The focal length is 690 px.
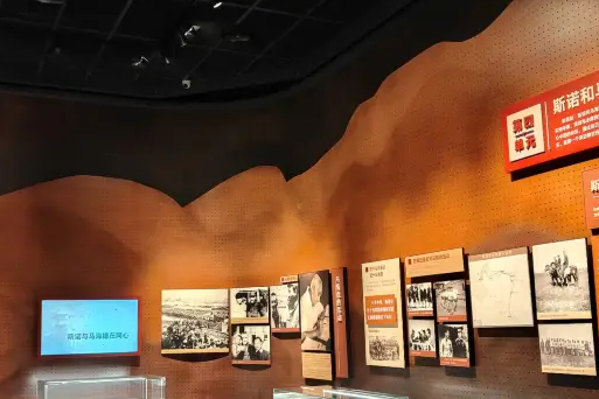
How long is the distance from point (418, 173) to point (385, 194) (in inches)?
22.6

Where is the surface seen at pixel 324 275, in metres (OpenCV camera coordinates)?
(0.27, 0.87, 7.76)

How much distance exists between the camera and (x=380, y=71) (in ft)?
23.6

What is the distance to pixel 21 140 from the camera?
334 inches

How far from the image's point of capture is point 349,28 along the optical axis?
7.66m

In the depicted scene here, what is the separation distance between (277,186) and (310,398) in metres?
3.74

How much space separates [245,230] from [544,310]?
16.2 ft

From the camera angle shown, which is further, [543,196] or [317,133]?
[317,133]

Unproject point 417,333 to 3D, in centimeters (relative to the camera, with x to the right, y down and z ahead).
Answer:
(107, 122, 625)

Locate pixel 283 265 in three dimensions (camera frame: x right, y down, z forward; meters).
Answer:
(-0.21, 0.85, 8.79)

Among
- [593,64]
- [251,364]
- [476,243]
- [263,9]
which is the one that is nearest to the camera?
[593,64]

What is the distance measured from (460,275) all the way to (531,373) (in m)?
1.06

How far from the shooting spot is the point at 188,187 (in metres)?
9.18

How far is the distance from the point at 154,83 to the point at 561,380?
6.28 meters

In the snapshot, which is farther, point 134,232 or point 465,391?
point 134,232

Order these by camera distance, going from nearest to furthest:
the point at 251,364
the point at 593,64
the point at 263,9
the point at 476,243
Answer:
the point at 593,64
the point at 476,243
the point at 263,9
the point at 251,364

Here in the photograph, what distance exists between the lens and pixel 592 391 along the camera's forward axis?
4540mm

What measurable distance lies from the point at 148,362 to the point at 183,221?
189 cm

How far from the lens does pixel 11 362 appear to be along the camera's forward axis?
7.94 m

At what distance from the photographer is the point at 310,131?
8521 mm

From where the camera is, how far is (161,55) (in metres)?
8.21

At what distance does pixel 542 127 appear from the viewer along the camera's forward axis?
200 inches
